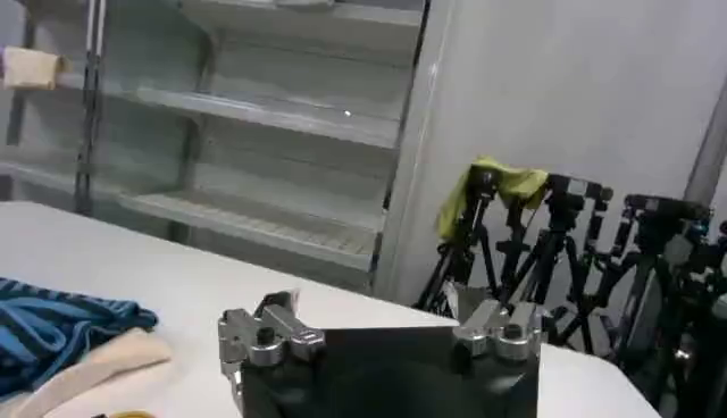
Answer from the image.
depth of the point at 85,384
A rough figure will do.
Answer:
about 319 mm
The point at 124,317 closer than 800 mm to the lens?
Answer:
yes
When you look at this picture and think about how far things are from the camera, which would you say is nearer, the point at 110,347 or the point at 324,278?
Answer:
the point at 110,347
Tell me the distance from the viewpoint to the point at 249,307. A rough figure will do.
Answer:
about 539 mm
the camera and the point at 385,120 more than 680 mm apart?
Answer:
yes
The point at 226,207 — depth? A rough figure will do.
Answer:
about 1398 mm
